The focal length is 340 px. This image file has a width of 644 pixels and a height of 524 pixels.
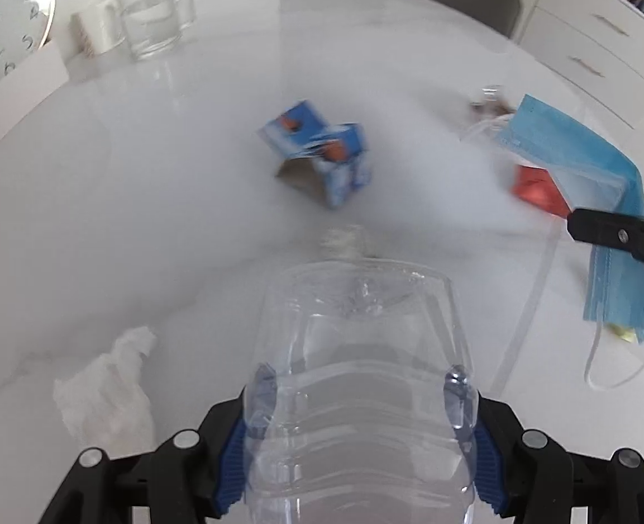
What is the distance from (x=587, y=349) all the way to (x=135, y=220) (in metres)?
0.379

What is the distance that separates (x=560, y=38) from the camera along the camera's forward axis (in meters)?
1.154

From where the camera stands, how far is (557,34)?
115.0 centimetres

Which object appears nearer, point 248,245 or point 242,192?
point 248,245

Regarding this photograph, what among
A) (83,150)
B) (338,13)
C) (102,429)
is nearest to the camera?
(102,429)

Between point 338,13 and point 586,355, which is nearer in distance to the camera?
point 586,355

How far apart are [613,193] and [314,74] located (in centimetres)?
32.5

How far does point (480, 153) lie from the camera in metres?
0.300

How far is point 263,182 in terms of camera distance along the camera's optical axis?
0.269m

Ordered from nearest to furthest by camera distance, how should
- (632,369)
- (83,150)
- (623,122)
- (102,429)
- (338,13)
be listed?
(102,429) < (632,369) < (83,150) < (338,13) < (623,122)

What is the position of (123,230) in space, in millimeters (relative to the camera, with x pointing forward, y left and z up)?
(245, 161, 28)

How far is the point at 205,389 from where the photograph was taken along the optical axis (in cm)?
19.2

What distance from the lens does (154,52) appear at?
1.276ft

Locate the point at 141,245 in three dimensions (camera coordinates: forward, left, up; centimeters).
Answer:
(23.9, 14.0, 1.5)

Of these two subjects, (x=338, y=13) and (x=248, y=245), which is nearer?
(x=248, y=245)

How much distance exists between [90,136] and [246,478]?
391 mm

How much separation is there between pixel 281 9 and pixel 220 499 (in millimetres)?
628

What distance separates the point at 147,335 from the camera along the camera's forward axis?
20.4 centimetres

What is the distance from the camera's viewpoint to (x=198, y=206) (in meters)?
0.257

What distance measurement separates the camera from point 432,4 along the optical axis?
0.532m

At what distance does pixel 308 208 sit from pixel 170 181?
12.5 cm

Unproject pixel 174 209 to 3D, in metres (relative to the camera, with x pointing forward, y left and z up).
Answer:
(0.255, 0.118, 0.043)

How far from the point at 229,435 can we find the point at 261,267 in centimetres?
15.9
